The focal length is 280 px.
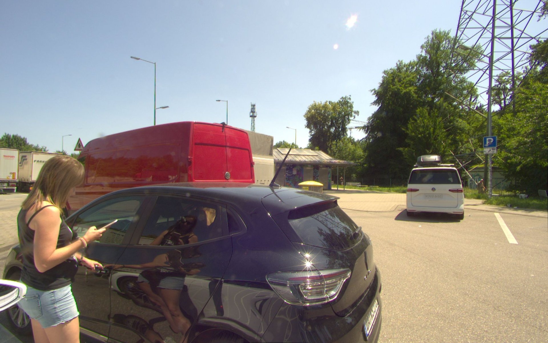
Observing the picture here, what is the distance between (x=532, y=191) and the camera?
24.9 meters

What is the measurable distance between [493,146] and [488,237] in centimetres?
1139

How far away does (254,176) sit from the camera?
20.5ft

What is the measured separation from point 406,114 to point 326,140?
19.0 meters

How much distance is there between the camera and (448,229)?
27.2ft

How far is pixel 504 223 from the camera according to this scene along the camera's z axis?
31.0 feet

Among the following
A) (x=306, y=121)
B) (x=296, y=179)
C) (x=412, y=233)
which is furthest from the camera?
(x=306, y=121)

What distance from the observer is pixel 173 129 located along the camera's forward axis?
5.23m

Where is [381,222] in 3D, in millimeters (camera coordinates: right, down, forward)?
(3672, 1507, 9622)

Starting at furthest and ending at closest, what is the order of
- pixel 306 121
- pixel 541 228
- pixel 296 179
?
1. pixel 306 121
2. pixel 296 179
3. pixel 541 228

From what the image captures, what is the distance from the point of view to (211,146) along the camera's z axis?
5267 mm

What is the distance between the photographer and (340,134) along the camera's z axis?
6199 cm

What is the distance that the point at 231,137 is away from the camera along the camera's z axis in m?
5.69

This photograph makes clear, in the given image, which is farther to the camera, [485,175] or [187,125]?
[485,175]

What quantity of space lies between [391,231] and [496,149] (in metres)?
12.0

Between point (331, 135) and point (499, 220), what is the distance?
180 feet

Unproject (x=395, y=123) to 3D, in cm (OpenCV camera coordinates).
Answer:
(2266, -964, 5236)

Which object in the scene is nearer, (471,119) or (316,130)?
(471,119)

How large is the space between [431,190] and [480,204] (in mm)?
8135

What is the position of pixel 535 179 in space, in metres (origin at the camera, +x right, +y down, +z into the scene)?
(22.89, 0.19, 24.53)

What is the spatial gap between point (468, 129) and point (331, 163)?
41.3 m

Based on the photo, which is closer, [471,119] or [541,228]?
[541,228]

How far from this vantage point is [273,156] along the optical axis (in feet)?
31.5
